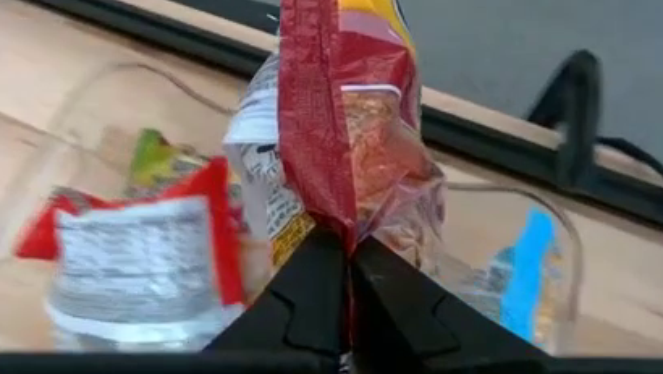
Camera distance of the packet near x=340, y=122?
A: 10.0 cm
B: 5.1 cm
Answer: A
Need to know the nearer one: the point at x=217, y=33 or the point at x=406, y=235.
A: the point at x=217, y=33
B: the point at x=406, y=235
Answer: B
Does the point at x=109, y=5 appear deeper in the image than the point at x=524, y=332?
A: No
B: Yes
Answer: B
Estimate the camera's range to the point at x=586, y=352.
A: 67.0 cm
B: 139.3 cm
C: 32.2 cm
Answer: C
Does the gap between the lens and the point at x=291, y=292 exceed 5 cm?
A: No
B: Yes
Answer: B
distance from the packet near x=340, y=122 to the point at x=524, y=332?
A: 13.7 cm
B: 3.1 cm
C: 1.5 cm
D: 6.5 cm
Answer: A
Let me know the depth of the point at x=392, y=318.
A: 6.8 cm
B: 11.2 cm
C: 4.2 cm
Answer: A
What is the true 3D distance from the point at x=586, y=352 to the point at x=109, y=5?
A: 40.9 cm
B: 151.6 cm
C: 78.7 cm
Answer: A
